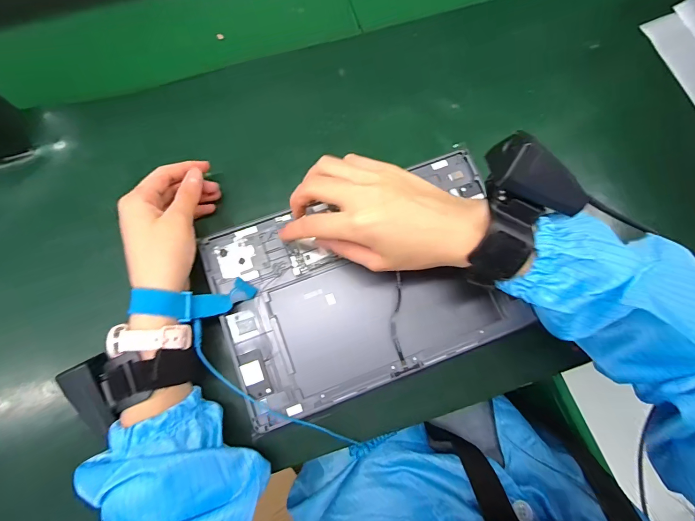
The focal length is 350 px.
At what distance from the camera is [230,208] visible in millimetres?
346

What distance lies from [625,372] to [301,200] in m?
0.261

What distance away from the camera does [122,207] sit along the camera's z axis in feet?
0.896

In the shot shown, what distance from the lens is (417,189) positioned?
0.829ft

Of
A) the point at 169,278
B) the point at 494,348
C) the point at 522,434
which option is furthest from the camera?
the point at 494,348

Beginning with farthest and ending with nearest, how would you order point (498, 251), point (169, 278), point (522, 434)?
point (522, 434) → point (169, 278) → point (498, 251)

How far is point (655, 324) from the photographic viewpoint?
219 millimetres

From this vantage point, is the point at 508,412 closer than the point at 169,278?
No

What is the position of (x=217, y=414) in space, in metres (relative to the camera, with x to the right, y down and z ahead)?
(-0.104, 0.124, 0.283)

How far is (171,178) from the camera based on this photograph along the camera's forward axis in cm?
30.0

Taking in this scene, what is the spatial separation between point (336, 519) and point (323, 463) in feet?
0.190

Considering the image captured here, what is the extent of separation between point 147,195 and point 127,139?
11.6 cm

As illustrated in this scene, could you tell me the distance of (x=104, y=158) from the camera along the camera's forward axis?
35.4 cm

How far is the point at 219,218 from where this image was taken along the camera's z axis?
1.122 feet

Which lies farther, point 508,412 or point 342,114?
point 508,412

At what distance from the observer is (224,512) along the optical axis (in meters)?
0.232

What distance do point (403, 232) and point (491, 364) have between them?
32.2cm

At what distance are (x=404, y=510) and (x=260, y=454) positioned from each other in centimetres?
19.2

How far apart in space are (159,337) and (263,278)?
9.0 cm

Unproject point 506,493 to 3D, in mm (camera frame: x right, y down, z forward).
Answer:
(165, 242, 368)

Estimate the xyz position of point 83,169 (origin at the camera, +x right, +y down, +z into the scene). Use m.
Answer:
(-0.271, -0.093, 0.364)

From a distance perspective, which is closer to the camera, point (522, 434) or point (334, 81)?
point (334, 81)

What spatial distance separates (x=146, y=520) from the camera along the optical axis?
0.745 feet
